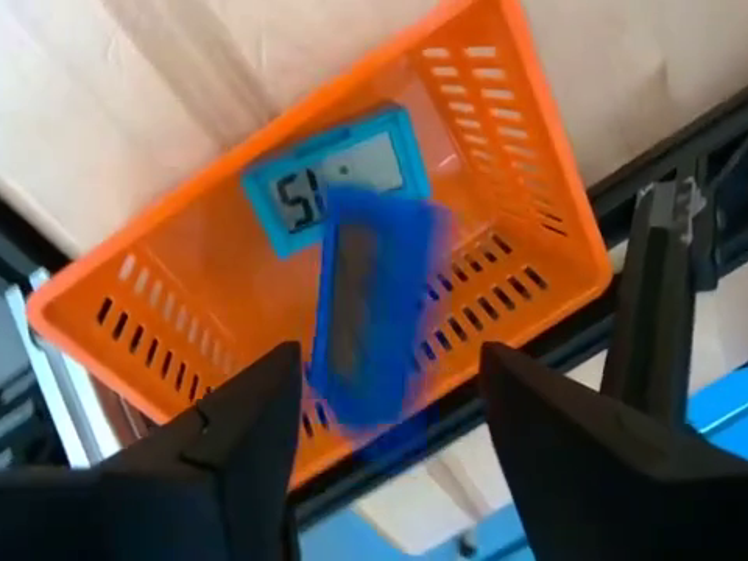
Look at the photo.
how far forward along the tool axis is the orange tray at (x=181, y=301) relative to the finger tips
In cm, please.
8.0 centimeters
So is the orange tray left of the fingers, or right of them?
left
